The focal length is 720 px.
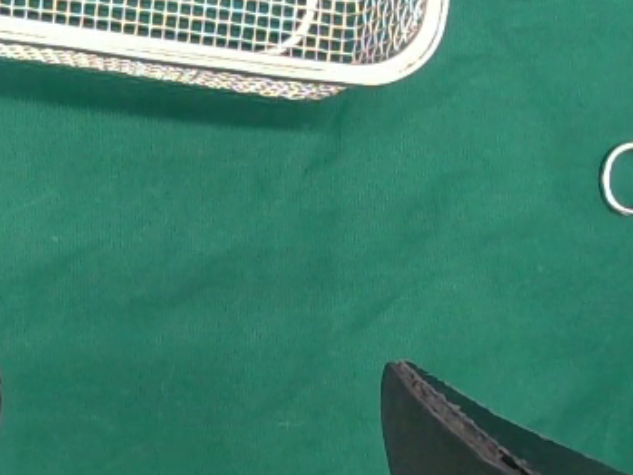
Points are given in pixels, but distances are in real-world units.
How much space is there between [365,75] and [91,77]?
0.106 m

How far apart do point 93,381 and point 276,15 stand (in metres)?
0.159

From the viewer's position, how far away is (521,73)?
318 mm

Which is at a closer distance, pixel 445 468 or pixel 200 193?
pixel 445 468

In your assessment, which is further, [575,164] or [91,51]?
[575,164]

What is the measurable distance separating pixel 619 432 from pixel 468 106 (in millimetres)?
163

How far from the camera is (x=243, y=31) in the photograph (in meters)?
0.280

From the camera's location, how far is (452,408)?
0.114m

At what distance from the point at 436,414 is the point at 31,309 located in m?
0.190

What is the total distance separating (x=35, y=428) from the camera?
0.847 ft

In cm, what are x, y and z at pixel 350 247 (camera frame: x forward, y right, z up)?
(29.6, 1.3, -0.4)

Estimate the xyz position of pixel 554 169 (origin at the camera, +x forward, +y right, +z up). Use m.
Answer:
(0.323, 0.100, 0.028)

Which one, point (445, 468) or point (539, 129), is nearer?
point (445, 468)

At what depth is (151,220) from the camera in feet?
0.890

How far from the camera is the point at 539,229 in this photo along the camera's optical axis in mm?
322

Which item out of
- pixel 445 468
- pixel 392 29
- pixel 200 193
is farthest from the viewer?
pixel 200 193

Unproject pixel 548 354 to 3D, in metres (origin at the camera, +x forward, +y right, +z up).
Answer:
(0.325, 0.100, -0.052)

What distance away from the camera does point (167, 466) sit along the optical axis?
27.4 cm

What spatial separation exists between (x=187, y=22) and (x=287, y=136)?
5.8 cm

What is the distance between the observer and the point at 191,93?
276mm

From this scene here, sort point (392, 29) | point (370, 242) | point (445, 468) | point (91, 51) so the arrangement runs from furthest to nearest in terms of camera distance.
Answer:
point (370, 242) → point (392, 29) → point (91, 51) → point (445, 468)

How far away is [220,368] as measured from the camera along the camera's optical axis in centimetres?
28.0

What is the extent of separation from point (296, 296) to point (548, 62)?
0.479 ft
